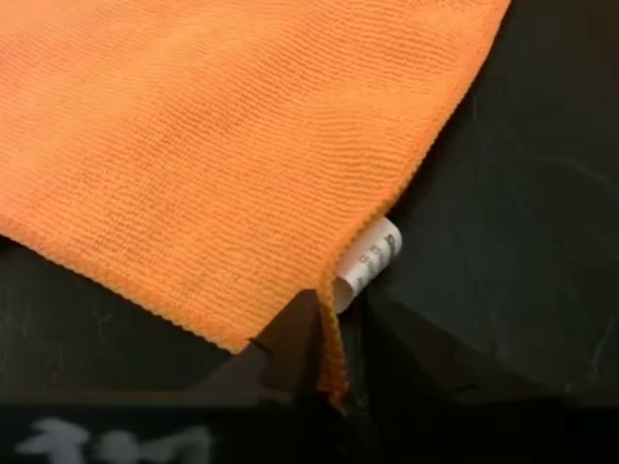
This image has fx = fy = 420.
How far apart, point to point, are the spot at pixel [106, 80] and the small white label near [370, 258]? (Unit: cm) The distance of the spot at pixel [106, 80] from the small white label near [370, 258] is about 11.1 centimetres.
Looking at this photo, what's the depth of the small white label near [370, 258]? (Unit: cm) From where the picture was taken, the small white label near [370, 258] is about 10.7 centimetres away.
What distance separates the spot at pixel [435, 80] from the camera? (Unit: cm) The camera sees the spot at pixel [435, 80] at a depth of 13.2 centimetres.
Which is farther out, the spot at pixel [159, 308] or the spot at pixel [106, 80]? Out of the spot at pixel [159, 308] and the spot at pixel [106, 80], the one further from the camera is the spot at pixel [106, 80].
